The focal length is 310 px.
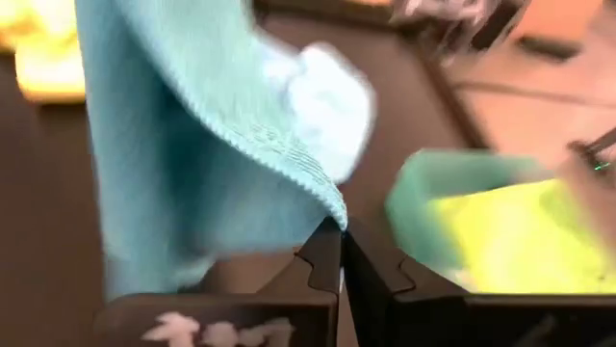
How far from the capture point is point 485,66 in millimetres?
2457

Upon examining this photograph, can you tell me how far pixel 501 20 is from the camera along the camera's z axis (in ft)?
7.81

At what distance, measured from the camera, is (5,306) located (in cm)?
20.2

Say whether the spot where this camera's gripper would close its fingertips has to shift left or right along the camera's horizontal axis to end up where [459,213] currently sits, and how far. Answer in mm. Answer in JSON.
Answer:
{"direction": "right", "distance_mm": 138}

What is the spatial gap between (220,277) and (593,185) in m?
2.46

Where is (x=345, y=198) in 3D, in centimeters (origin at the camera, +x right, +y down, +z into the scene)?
(3.7, 2.4, 33.1)

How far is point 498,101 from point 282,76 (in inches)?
90.53

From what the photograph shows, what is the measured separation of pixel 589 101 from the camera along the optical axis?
2580mm

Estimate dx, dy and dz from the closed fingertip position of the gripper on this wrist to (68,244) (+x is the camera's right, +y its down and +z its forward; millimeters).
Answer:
(-194, 34, 124)

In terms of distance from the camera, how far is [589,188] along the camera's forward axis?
187.1 cm

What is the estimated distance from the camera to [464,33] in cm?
241.1

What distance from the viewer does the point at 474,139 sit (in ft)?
1.46

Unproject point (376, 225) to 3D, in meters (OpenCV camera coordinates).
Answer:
(0.069, 0.052, 0.322)

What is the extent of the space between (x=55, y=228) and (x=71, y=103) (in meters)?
0.14

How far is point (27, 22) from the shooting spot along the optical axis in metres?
0.31

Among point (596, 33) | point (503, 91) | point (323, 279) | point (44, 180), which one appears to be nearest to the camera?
point (323, 279)

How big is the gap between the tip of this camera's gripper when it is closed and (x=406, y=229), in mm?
223

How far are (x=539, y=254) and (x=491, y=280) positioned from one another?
0.227 feet

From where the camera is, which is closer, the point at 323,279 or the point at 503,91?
the point at 323,279

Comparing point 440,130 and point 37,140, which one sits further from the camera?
point 440,130

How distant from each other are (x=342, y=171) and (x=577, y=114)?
9.642ft

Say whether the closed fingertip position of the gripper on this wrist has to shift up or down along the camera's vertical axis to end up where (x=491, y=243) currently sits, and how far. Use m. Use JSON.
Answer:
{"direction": "down", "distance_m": 0.043}

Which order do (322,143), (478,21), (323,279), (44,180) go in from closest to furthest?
(323,279) < (44,180) < (322,143) < (478,21)

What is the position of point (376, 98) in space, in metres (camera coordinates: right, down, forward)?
(0.096, -0.110, 0.446)

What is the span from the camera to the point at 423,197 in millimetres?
285

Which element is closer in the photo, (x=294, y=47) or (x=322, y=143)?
(x=322, y=143)

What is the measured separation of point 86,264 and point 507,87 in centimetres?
280.2
